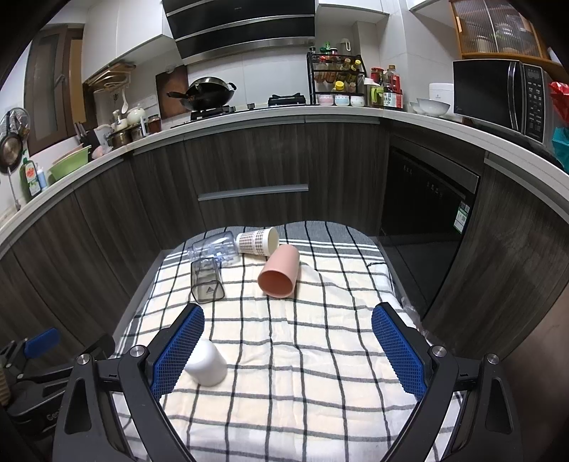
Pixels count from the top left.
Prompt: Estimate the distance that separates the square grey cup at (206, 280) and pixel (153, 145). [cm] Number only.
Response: 93.7

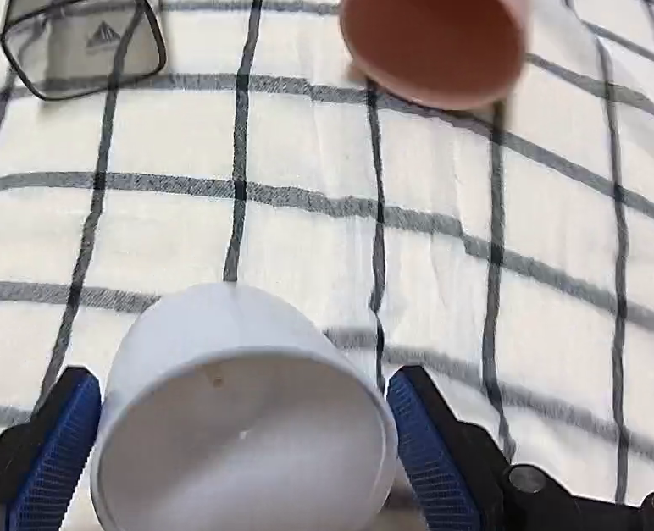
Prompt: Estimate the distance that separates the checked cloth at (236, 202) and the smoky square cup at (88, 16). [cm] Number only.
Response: 9.8

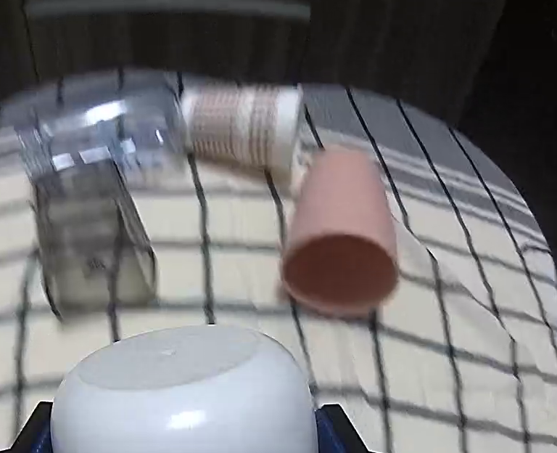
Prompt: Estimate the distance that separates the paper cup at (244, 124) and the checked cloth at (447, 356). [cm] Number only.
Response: 22.1

